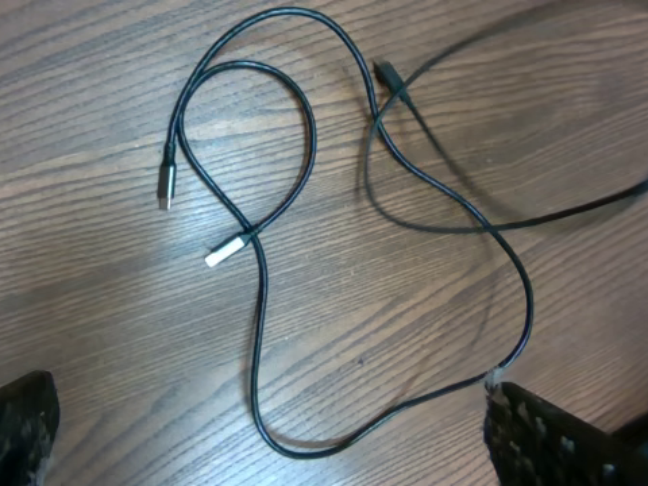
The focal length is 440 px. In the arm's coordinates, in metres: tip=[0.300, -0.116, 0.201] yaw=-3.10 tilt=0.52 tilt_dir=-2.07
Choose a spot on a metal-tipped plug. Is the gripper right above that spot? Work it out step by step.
Metal-tipped plug: at (230, 247)
Spot straight below the gripper: (190, 287)
Error right in the image: about 0.026 m
Error up in the image: about 0.027 m
Image right, in the arm's axes = (cos(yaw), sin(yaw)) = (cos(-3.10), sin(-3.10)) = (-0.999, -0.042)
Image up, in the arm's axes = (-sin(yaw), cos(yaw)) = (0.042, -0.999)
Move = error right * image right + error up * image up = 0.026 * (-0.999, -0.042) + 0.027 * (0.042, -0.999) = (-0.025, -0.028) m
Goal = tip + move = (0.300, -0.116) + (-0.025, -0.028) = (0.275, -0.144) m
Distance to move = sqrt((-0.025)^2 + (-0.028)^2) = 0.038 m
Lined up (within 0.02 m)? 0.038 >= 0.02, so no
